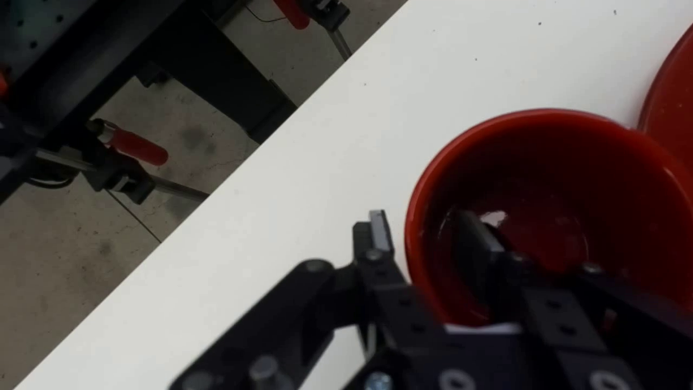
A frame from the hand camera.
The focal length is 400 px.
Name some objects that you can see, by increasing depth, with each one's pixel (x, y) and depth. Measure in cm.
red plate: [666, 115]; 17.8 cm
black metal table: [61, 60]; 27.5 cm
red handled clamp: [131, 144]; 39.6 cm

